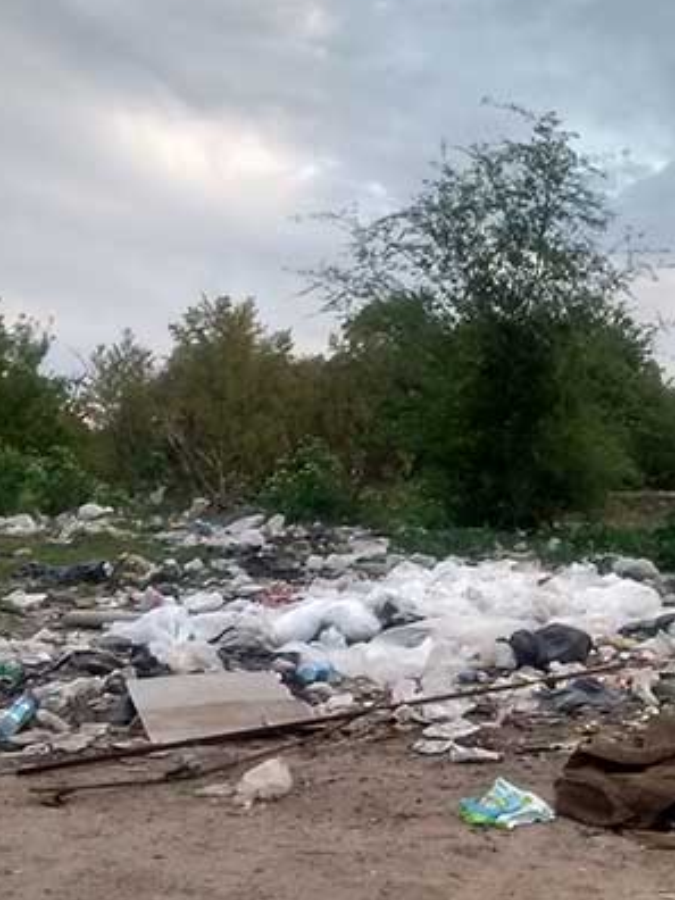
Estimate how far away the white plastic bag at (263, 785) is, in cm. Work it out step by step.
Opposite edges: (232, 798), (292, 770)
Physical span ≈ 24.2 cm
Span in pixels = √((292 − 232)² + (798 − 770)²) = 66 px
Focal length ≈ 1410 px
Distance from the camera = focal length × physical span ÷ span in pixels = 1410 × 24.2 ÷ 66 = 517.0 cm
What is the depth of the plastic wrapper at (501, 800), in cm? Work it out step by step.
Opposite edges: (459, 803), (555, 814)
Physical span ≈ 33.6 cm
Span in pixels = √((555 − 459)² + (814 − 803)²) = 97 px
Distance from the camera = focal length × physical span ÷ span in pixels = 1410 × 33.6 ÷ 97 = 488.4 cm
